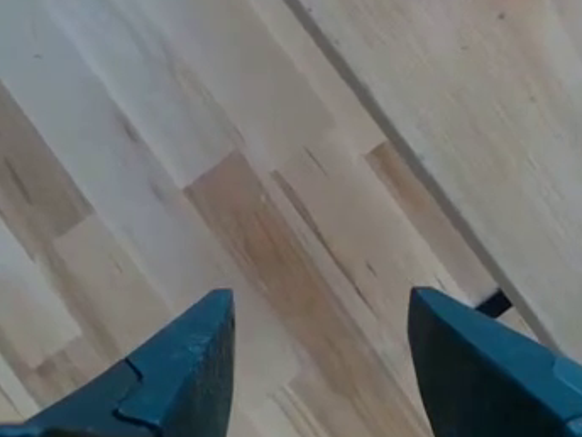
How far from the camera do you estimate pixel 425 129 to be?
0.502 feet

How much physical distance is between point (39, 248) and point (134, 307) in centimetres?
6.0

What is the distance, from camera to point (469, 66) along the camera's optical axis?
0.153 meters

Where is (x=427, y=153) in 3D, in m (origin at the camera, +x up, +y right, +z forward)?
(0.018, 0.038, 0.153)

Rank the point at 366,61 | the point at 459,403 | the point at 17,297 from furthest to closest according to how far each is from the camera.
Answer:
the point at 17,297 → the point at 366,61 → the point at 459,403

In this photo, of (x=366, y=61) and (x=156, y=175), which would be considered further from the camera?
(x=156, y=175)

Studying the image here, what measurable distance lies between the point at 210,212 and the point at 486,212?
0.169 m

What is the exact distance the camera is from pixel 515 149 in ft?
0.504

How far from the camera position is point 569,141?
15.4 cm

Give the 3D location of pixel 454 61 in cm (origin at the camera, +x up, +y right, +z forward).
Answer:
(4.4, 4.6, 15.3)

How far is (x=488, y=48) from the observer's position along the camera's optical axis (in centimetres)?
15.3

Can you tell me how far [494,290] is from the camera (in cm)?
30.2

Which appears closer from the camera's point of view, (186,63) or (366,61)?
(366,61)

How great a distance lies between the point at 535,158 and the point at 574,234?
24 mm

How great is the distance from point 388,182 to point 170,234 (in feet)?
0.397

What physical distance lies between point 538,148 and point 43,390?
0.873ft

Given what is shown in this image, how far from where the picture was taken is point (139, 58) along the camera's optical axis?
0.952 feet

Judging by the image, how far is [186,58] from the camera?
0.955ft

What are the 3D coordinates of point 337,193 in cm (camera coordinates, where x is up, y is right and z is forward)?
(1.3, 2.5, 29.6)

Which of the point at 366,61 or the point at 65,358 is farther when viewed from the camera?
the point at 65,358

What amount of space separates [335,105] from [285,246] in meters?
0.081

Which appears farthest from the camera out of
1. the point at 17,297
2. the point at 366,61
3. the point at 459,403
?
the point at 17,297

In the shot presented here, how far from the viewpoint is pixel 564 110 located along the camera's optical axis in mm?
154
